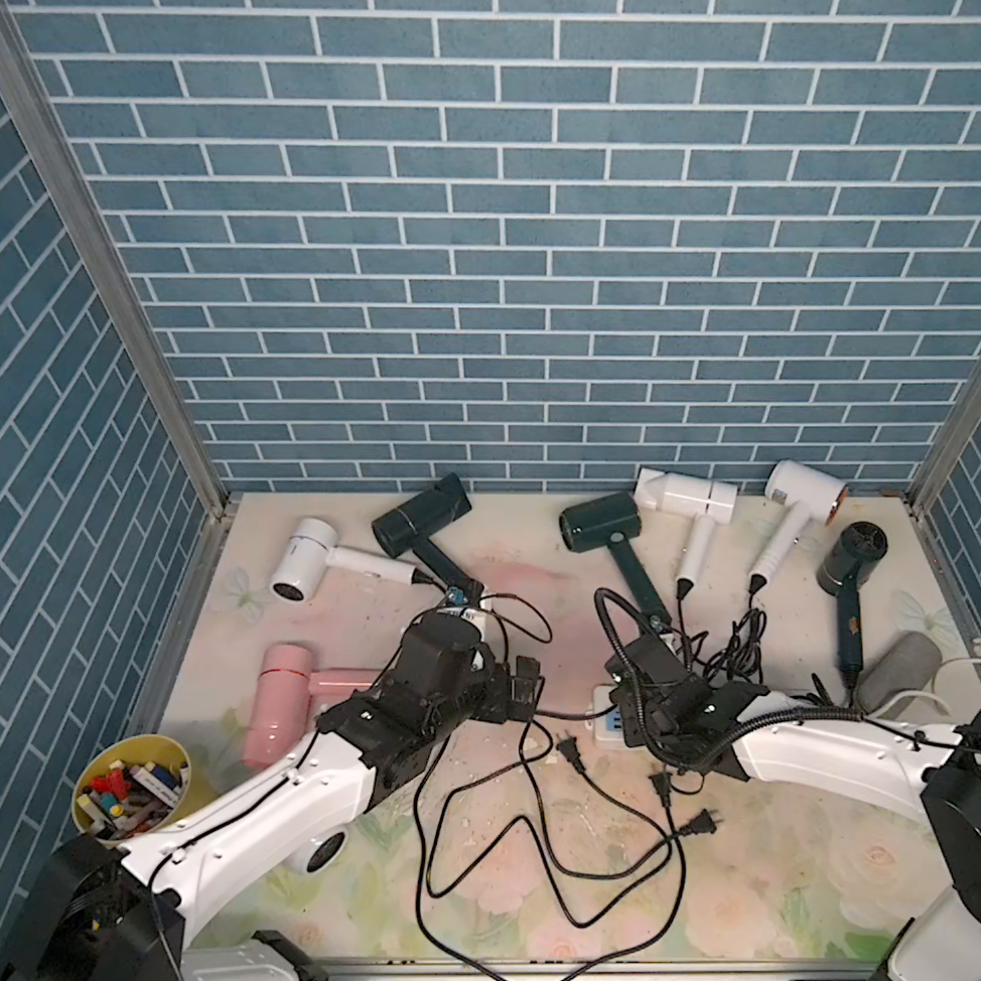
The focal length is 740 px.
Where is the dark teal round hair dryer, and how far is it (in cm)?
(858, 545), 102.7 cm
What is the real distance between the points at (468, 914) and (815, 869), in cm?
40.2
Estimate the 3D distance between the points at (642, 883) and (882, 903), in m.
0.271
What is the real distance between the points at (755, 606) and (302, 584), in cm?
65.9
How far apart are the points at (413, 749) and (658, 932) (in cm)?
39.6
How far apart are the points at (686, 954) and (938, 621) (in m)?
0.613
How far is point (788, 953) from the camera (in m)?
0.802
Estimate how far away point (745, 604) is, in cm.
109.3
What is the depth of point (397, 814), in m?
0.897
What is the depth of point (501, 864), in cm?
86.0
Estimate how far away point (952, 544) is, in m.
1.199
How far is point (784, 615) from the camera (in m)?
1.089
